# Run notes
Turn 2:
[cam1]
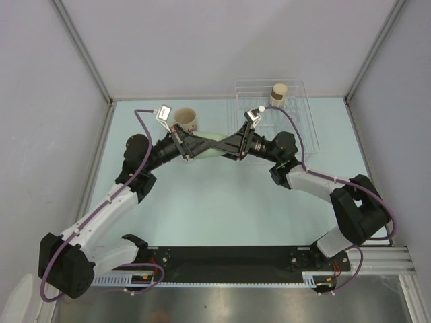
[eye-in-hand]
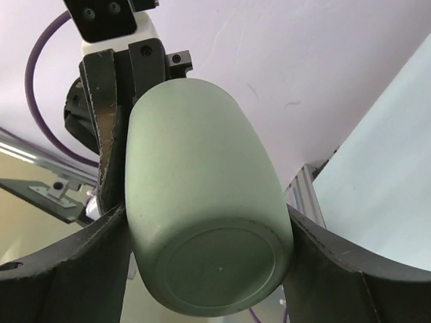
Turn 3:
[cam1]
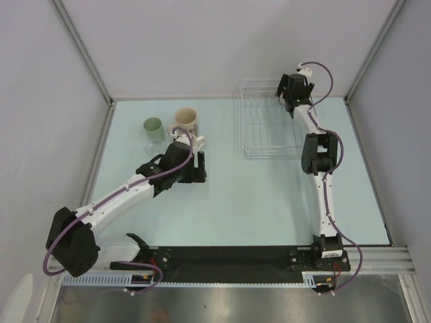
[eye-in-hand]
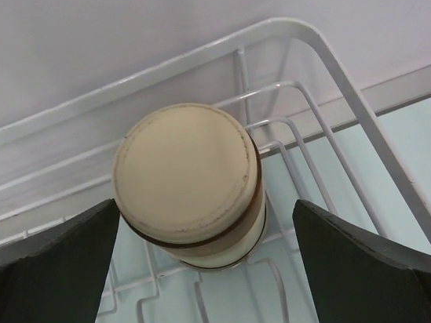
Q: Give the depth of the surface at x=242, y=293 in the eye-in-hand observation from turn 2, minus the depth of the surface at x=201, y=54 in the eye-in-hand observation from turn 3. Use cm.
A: -4.0 centimetres
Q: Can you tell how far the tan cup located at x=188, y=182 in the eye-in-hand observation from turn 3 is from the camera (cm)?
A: 13.1 centimetres
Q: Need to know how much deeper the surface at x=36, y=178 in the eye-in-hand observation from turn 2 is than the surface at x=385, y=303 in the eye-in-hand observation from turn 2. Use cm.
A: 79.8 centimetres
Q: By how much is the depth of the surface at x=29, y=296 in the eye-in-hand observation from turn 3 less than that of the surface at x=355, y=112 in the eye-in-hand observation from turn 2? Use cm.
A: 62.2 centimetres
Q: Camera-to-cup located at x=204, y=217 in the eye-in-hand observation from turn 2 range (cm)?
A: 9.5 centimetres
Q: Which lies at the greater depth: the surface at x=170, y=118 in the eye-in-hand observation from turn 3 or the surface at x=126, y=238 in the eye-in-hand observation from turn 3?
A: the surface at x=126, y=238 in the eye-in-hand observation from turn 3
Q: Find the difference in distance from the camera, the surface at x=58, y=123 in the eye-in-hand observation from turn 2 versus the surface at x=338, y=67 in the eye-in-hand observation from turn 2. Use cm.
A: 11.8 centimetres
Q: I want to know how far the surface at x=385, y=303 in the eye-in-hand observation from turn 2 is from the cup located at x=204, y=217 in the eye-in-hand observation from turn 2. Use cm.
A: 5.4 centimetres
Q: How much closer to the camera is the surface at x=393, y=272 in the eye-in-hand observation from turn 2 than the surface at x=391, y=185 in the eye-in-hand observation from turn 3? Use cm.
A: 13.4 centimetres
